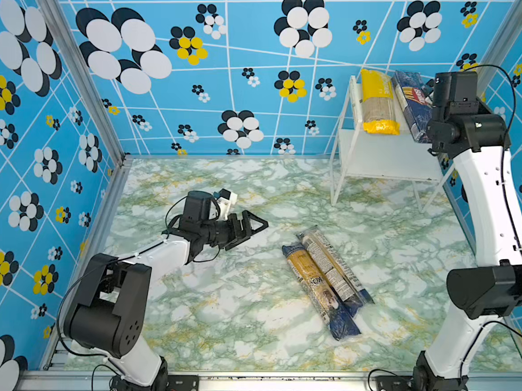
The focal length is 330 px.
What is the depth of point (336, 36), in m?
0.927
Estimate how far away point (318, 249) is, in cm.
95.3
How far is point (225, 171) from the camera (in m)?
1.188
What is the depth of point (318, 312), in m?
0.857
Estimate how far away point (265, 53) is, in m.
0.965
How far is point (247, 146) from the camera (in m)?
1.240
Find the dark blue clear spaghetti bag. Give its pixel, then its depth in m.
(342, 322), 0.817 m
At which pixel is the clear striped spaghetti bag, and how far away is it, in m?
(350, 290), 0.874 m
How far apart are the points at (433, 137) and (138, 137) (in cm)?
96.6
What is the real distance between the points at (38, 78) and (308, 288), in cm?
88.1
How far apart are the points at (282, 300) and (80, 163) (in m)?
0.731
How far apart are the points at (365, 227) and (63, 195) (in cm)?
89.0
